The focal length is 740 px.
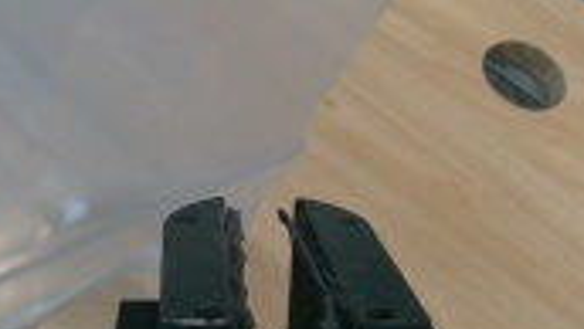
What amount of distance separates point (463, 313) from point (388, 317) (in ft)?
0.93

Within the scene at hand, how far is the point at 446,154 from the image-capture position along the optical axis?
0.40 metres

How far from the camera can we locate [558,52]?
460 mm

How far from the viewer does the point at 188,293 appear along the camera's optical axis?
0.287 ft

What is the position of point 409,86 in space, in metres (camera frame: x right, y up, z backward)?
(0.062, 0.042, -0.420)

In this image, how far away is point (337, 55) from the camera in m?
0.43

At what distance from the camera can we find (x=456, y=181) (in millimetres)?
394

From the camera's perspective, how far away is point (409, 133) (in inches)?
15.84

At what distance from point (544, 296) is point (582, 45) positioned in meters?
0.17

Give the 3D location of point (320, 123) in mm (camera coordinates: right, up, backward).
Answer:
(14, 21, -393)

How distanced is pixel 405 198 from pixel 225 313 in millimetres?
303

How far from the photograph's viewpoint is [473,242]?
0.38 m

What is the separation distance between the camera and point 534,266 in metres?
0.38

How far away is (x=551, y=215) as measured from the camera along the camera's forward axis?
397 millimetres

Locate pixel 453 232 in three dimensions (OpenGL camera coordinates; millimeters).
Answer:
(78, -34, -376)
